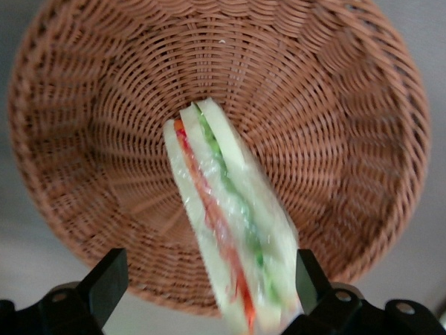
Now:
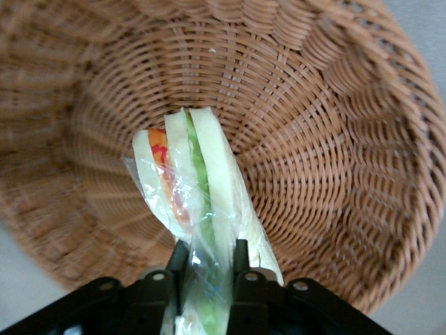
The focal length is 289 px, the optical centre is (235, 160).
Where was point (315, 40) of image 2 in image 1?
[311, 26]
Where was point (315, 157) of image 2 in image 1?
[315, 131]
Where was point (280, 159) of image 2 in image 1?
[285, 134]
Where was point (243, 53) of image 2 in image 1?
[249, 43]
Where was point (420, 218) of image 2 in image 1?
[408, 175]
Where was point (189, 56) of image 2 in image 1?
[203, 47]
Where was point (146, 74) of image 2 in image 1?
[164, 65]
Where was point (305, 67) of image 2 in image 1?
[302, 51]
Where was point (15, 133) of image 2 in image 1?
[49, 123]
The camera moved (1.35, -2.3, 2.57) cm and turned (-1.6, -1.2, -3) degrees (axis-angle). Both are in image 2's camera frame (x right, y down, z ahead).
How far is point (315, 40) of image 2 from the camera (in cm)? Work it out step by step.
In image 1: (311, 26)
Lens distortion: small
Corrected for the turn = (311, 26) rotated by (1.6, 1.2, 3) degrees = (326, 20)
Parallax in y = 20 - 40 = -20 px
Pixels from centre = 20 - 160 = -140 px
Depth = (focal length · move down - pixels from centre · move ahead) / parallax = (289 · (-2.3) - (-140) · 2.57) / (-20) = (-664.7 - (-359.8)) / (-20) = -304.9 / (-20) = 15.2 cm
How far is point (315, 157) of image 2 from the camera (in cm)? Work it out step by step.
In image 1: (315, 131)
Lens distortion: small
Corrected for the turn = (315, 131) rotated by (1.6, 1.2, 3) degrees = (323, 127)
Parallax in y = 127 - 157 = -30 px
Pixels from centre = 127 - 160 = -33 px
Depth = (focal length · move down - pixels from centre · move ahead) / parallax = (289 · (-2.3) - (-33) · 2.57) / (-30) = (-664.7 - (-84.81)) / (-30) = -579.89 / (-30) = 19.3 cm
